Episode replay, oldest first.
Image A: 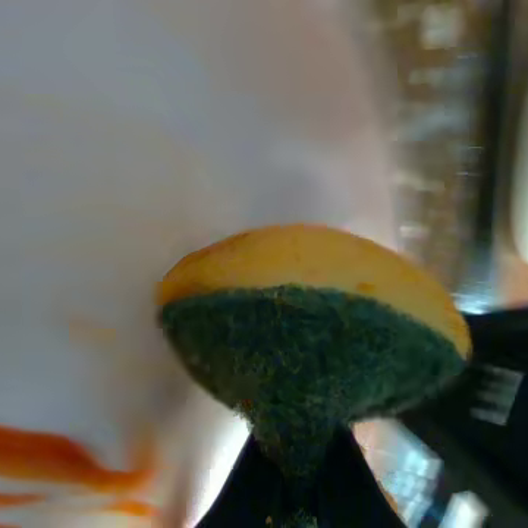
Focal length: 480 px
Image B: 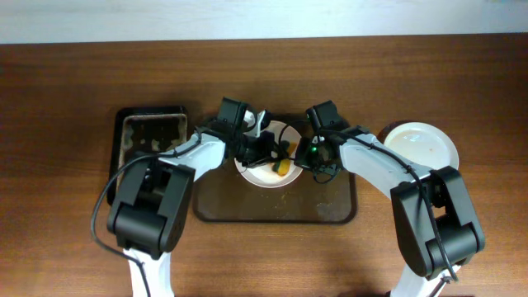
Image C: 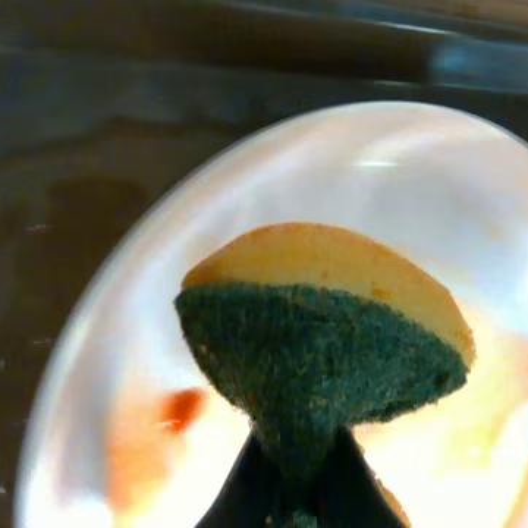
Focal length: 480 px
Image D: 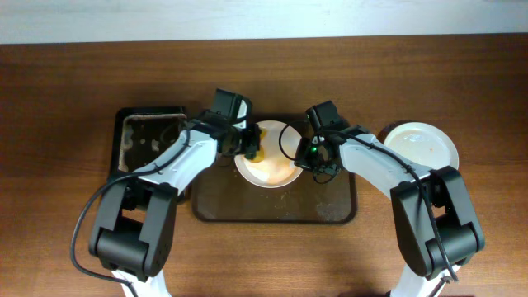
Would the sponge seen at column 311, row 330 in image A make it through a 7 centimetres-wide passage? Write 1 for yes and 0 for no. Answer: 1
